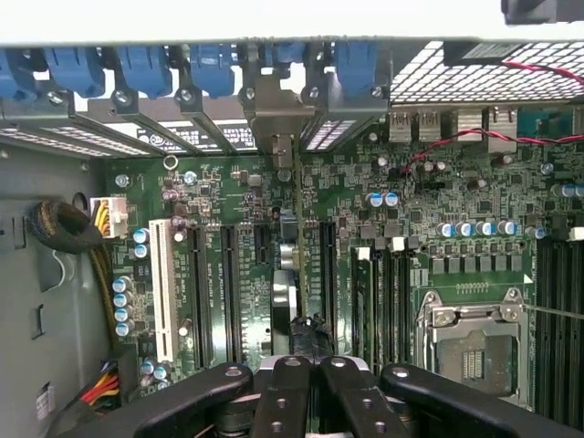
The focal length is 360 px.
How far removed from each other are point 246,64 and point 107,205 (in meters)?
0.130

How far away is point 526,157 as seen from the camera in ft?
0.756

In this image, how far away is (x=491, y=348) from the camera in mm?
236

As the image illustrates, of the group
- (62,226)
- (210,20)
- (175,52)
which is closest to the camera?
(210,20)

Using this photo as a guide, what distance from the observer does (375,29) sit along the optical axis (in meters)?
0.075

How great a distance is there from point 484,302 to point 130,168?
24.2 centimetres

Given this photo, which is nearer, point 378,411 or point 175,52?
point 378,411

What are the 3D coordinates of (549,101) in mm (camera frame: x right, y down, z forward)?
(140, -66, 193)

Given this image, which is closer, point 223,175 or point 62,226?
point 62,226

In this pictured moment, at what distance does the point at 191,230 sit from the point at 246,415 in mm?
143

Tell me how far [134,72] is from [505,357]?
0.874ft

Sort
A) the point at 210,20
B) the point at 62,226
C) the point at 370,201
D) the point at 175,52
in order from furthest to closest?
the point at 370,201 → the point at 62,226 → the point at 175,52 → the point at 210,20

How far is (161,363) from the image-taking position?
0.225 metres

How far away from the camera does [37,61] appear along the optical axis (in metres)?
0.106

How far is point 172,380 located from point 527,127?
277 millimetres

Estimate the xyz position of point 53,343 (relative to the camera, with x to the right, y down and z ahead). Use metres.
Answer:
(-0.118, 0.060, 0.176)

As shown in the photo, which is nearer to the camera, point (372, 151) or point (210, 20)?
point (210, 20)

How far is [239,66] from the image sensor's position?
0.363ft

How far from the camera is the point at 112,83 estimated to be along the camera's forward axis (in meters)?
0.110

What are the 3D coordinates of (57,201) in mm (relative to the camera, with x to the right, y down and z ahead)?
(-110, -10, 168)

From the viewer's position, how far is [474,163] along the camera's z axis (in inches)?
9.04

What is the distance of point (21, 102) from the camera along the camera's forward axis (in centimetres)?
11.0

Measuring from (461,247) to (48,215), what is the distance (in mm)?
232
